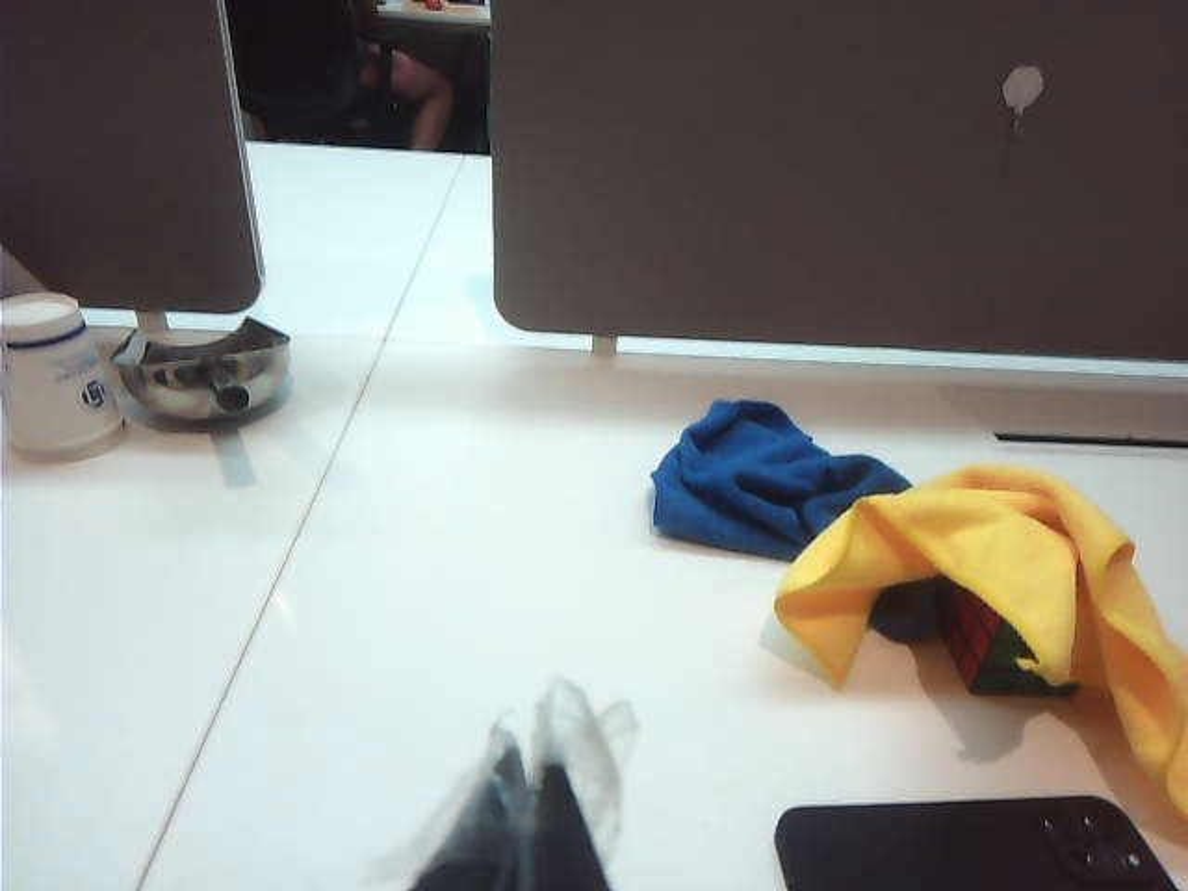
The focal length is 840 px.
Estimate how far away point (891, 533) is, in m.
0.44
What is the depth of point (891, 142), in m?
0.68
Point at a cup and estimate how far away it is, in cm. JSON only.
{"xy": [51, 375], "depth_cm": 55.0}
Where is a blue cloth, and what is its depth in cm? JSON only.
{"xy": [750, 477], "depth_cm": 54.4}
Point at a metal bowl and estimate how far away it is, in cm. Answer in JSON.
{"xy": [199, 368], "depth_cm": 59.4}
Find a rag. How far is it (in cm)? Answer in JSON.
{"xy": [984, 555], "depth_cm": 41.4}
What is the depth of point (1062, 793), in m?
0.40
